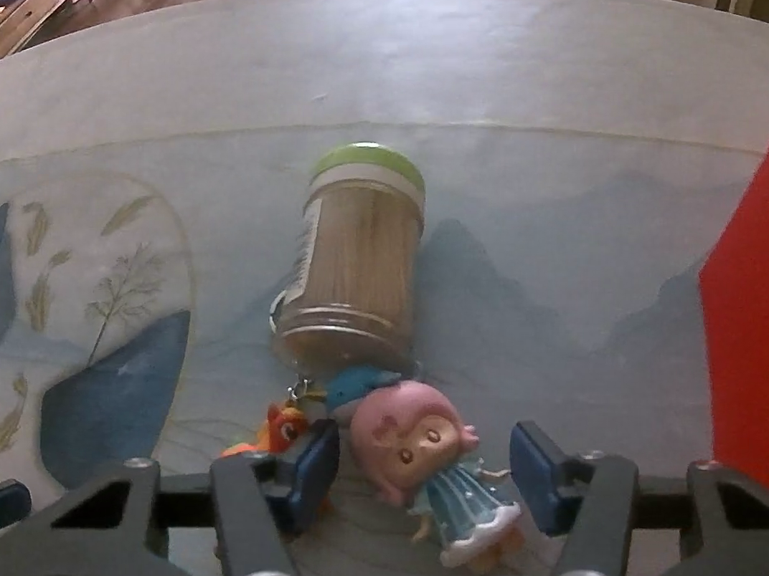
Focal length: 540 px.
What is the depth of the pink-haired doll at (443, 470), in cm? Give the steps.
Real span ≈ 2.9 cm
Edges: (397, 505), (478, 444)
Apparent span = √((478 − 397)² + (505 − 444)²) = 101 px
Depth = focal length × real span ÷ apparent span = 540 × 2.9 ÷ 101 = 15.5 cm
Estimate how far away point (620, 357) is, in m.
0.18
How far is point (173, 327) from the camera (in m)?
0.20
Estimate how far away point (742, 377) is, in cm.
14.9
